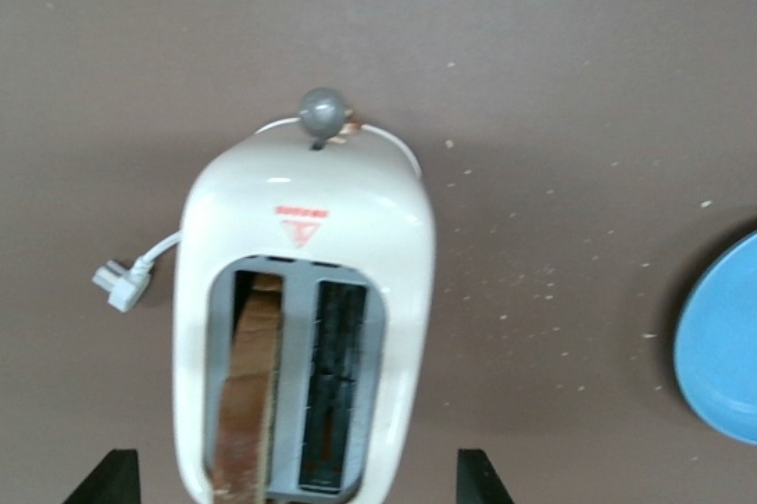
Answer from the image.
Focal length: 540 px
To get the browned slice near <247, 393> out of the picture by the shortest sideways route, do I slide it right or left? Answer: left
Placing a thin print of this photo face up on a lightbox and looking down, which side would the blue plate near <725, 328> appear on: right or left? Answer: right
Which way should the wrist camera pan, right or left, to push the browned slice near <247, 393> out of the image soonest? Answer: right
